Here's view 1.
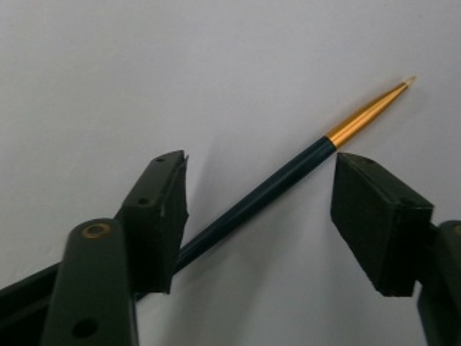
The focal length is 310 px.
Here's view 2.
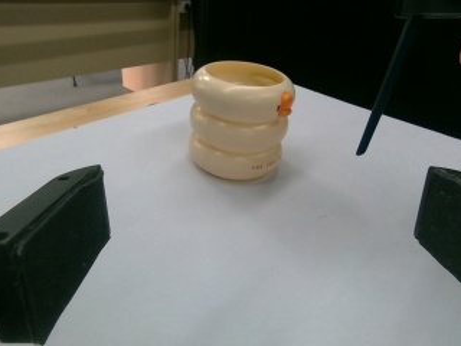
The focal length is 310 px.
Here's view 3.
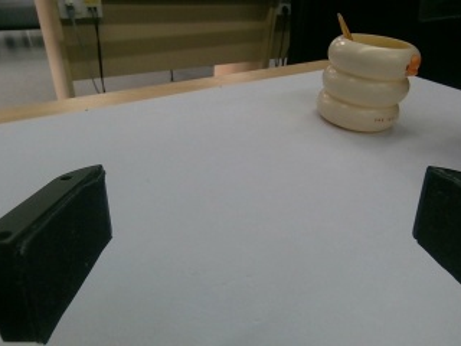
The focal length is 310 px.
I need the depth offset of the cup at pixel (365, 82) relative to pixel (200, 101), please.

Approx. -80 millimeters.

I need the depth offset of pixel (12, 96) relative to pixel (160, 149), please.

Approx. 1816 millimeters.

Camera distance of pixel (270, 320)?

Approx. 179 millimeters.

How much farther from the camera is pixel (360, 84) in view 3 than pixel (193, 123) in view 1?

227 millimeters.

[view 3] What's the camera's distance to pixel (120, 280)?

Approx. 193 millimeters.

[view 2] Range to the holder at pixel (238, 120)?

Approx. 285 millimeters.

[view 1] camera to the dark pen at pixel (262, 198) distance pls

Approx. 123 millimeters.

